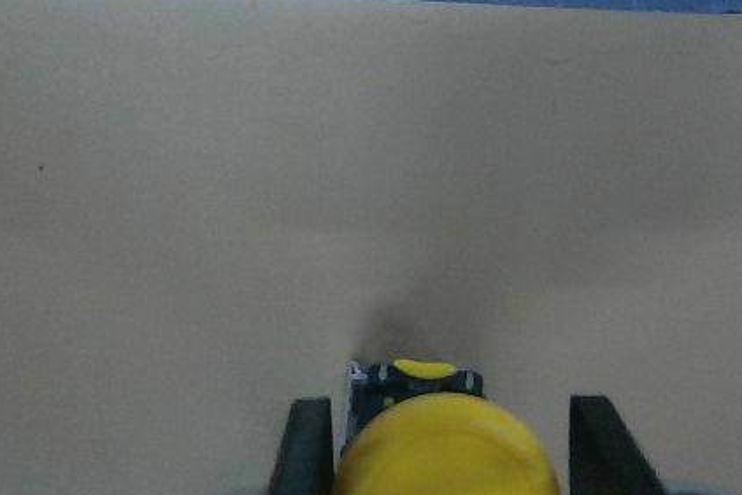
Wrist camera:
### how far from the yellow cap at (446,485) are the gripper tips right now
About 2 cm.

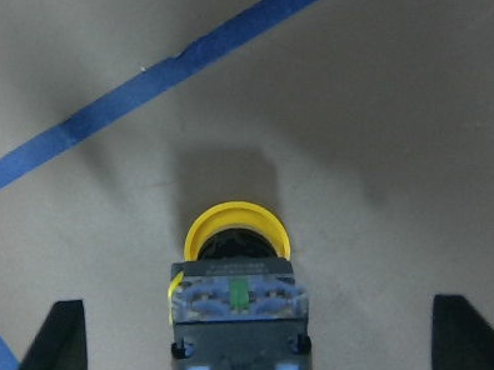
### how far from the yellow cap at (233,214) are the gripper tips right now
About 5 cm.

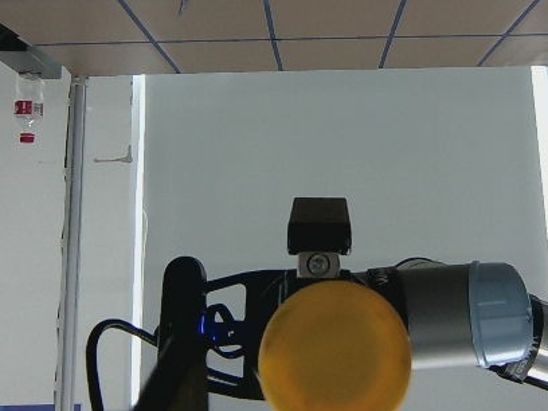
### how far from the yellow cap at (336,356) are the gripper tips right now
About 2 cm.

